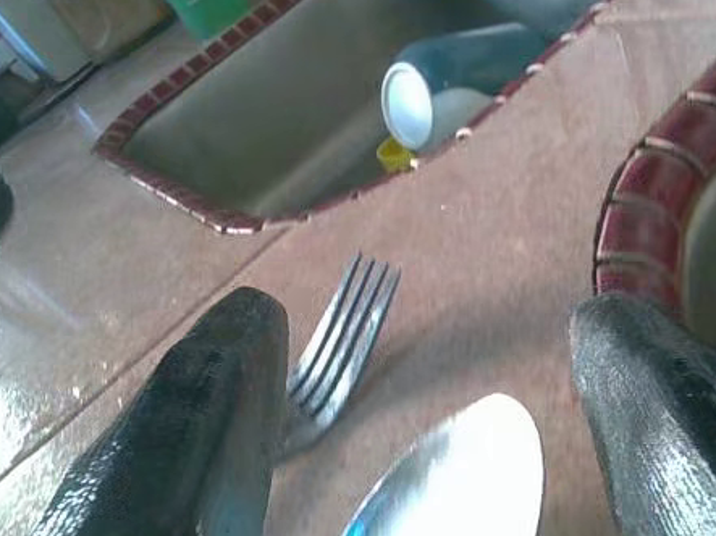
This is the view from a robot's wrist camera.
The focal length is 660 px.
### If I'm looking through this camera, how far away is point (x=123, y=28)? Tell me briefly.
The camera sees point (x=123, y=28) at a depth of 78.0 cm.

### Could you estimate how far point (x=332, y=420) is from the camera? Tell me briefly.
Relative to the camera, point (x=332, y=420) sits at a depth of 14.3 cm.

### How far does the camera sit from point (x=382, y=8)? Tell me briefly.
The camera sees point (x=382, y=8) at a depth of 60.5 cm.

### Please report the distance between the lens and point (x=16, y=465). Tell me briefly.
From the viewpoint of this photo, point (x=16, y=465) is 20.7 cm away.

